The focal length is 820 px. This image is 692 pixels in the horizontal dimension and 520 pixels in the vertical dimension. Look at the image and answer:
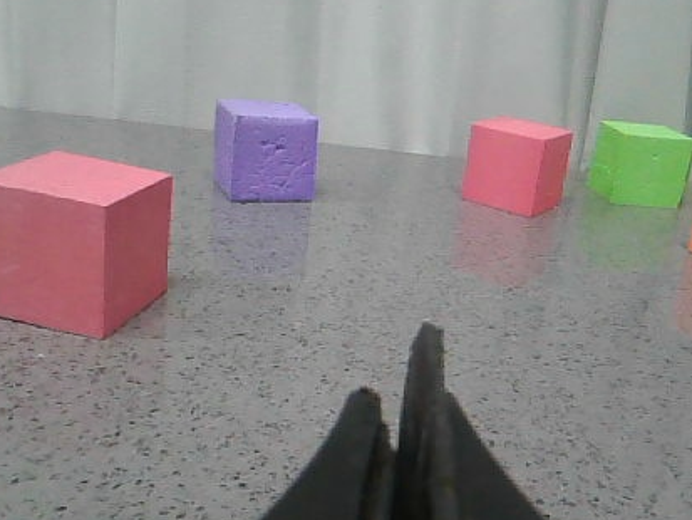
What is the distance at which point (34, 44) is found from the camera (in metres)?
0.767

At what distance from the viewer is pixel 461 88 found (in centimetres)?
76.6

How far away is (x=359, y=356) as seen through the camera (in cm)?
36.9

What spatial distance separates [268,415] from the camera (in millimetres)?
318

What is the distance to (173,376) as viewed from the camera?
1.114 ft

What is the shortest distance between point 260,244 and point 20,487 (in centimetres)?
25.2

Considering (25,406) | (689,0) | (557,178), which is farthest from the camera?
(689,0)

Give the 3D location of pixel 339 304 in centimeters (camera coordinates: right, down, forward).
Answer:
(-0.3, 2.3, 42.4)

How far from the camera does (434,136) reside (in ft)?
2.567

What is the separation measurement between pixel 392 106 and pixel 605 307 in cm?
37.9

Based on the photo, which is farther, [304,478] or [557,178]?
[557,178]

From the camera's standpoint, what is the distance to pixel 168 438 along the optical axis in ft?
0.978

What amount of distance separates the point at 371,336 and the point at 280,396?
73 millimetres

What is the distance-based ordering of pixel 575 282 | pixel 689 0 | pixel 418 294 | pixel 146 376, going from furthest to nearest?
pixel 689 0, pixel 575 282, pixel 418 294, pixel 146 376

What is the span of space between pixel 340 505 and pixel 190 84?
0.724 meters

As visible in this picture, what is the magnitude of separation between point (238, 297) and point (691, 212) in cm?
43.0

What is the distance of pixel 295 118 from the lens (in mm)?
569

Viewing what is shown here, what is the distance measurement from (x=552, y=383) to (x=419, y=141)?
1.501 feet

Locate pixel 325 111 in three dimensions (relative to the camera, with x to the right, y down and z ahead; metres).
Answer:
(-0.019, -0.140, 0.779)

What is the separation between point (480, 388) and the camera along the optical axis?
0.351m

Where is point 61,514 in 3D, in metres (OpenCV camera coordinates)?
(-0.085, 0.076, 0.256)

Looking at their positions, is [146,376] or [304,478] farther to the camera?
[146,376]
